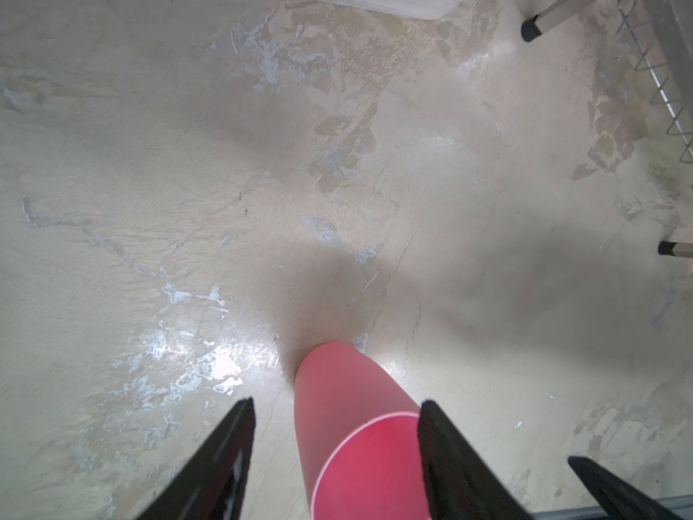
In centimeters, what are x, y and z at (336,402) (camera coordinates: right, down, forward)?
(-0.6, 7.3, 16.1)

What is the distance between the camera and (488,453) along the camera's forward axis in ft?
1.079

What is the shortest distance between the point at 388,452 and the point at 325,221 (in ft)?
0.519

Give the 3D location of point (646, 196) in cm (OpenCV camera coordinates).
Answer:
(34.4, -6.9, 34.6)

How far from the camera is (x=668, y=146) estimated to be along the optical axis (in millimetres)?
344

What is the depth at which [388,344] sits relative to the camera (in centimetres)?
26.1

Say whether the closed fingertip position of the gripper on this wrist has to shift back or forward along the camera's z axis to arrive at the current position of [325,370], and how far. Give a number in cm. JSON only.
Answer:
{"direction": "forward", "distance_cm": 10.0}

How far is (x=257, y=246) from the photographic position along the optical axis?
209mm

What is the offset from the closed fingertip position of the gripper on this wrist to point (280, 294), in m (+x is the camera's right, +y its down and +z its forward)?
(-0.046, -0.024, 0.125)

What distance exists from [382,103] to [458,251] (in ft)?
0.448

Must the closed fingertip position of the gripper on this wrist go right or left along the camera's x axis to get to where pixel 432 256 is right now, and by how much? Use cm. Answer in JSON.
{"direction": "right", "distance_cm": 8.0}

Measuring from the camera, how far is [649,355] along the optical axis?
40.2 centimetres

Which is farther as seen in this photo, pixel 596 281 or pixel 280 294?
pixel 596 281

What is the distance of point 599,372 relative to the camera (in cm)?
37.1

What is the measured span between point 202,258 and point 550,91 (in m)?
0.334

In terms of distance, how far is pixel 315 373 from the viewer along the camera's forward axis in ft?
0.652

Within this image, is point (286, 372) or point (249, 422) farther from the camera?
point (286, 372)

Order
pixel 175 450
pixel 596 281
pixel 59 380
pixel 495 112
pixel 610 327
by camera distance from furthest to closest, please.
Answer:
1. pixel 610 327
2. pixel 596 281
3. pixel 495 112
4. pixel 175 450
5. pixel 59 380

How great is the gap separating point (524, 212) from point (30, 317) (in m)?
0.392

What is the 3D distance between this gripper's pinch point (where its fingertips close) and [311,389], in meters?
0.098

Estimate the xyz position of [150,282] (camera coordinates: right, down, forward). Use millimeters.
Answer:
(-131, 14, 189)

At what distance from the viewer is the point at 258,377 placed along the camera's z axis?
0.225 meters

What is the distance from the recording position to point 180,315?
19.9 centimetres

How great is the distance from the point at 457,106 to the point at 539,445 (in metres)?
0.367

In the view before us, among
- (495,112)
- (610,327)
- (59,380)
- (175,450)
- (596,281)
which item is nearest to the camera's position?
(59,380)

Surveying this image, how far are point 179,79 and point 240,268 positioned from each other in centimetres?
12.0

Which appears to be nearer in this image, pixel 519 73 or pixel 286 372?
pixel 286 372
